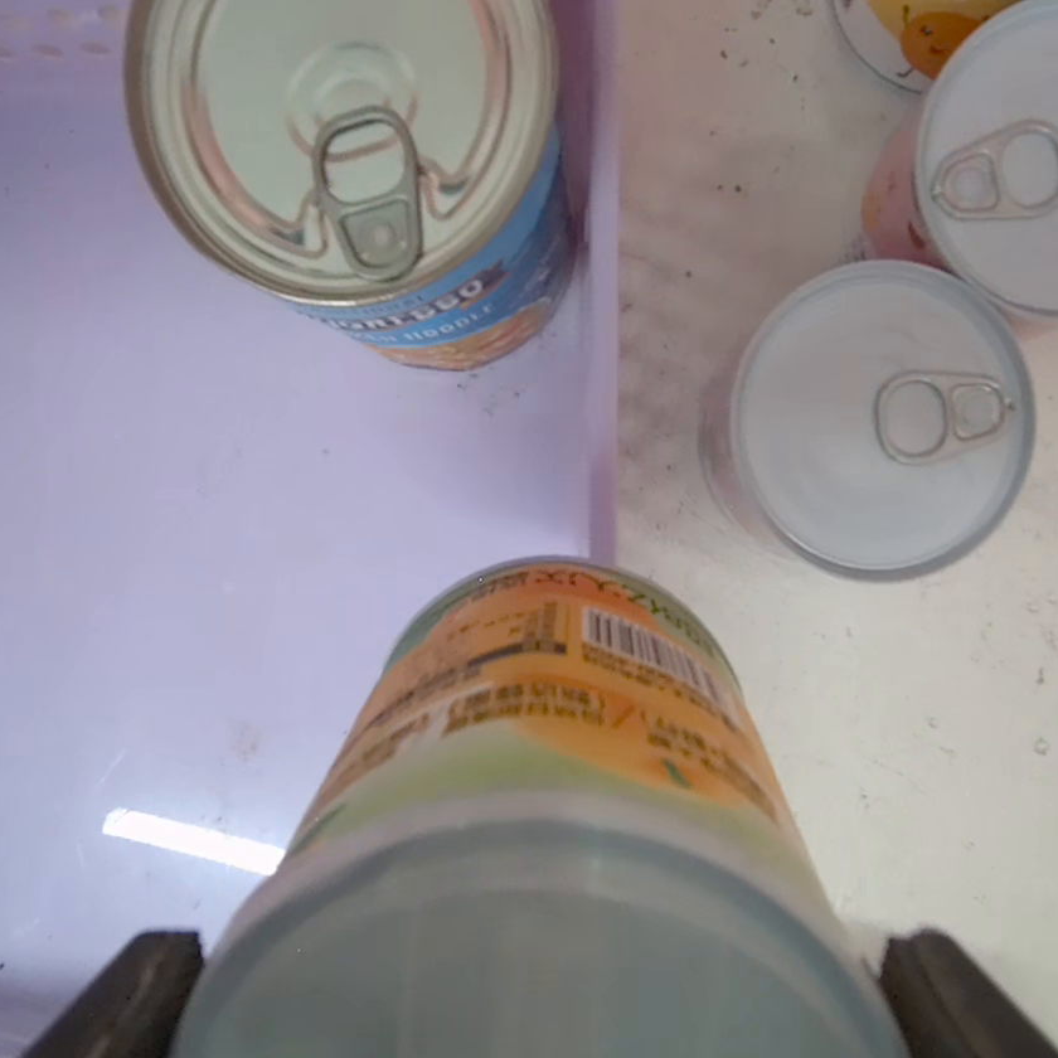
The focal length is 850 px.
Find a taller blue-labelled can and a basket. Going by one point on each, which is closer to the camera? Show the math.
Taller blue-labelled can: at (341, 28), depth: about 17.0 cm
Basket: at (23, 522), depth: about 28.8 cm
Comparison: 17.0 < 28.8
Closer: taller blue-labelled can
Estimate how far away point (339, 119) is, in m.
0.17
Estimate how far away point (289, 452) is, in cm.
28.1
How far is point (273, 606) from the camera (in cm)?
28.3
